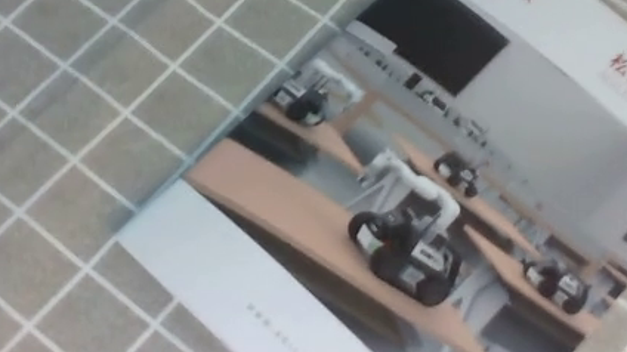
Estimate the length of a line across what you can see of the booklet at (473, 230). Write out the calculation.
True span ~ 20.8 cm
Edge pixels: (288, 75), (592, 329)
Span in pixels = sqrt((592 - 288)**2 + (329 - 75)**2) = 396 px
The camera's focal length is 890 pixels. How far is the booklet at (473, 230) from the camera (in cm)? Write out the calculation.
Distance = focal length * true span / span in pixels = 890 * 20.8 / 396 = 46.7 cm
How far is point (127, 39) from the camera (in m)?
0.502
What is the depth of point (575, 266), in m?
0.461
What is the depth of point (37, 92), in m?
0.491
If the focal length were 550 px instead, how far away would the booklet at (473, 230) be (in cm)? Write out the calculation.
Distance = focal length * true span / span in pixels = 550 * 20.8 / 396 = 28.9 cm
